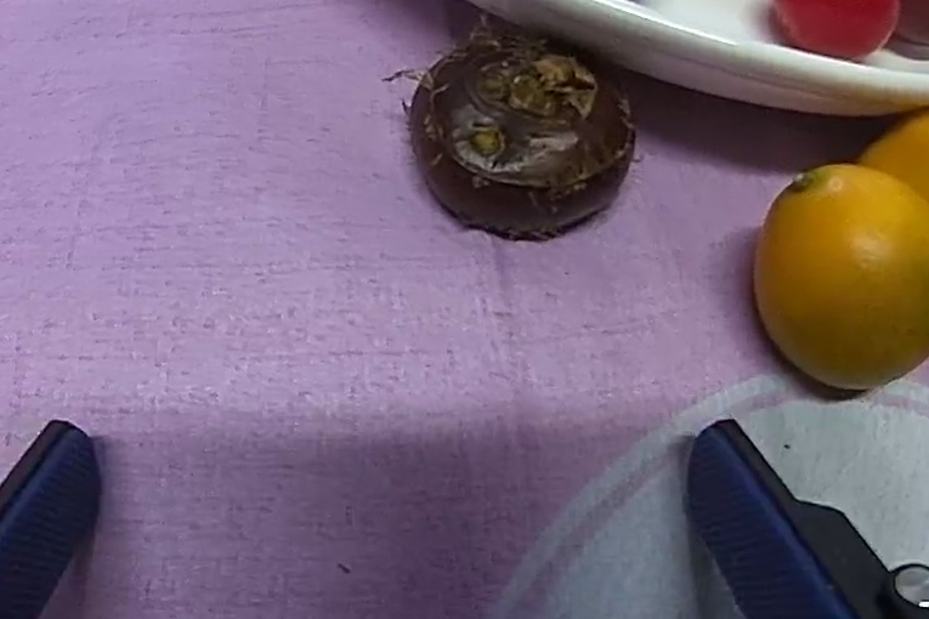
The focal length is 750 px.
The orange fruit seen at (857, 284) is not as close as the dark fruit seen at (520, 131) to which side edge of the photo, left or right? Left.
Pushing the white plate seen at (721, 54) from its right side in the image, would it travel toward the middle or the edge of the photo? The middle.
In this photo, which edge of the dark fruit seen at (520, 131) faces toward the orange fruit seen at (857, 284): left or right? Right.
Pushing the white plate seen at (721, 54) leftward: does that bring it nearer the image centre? Yes.
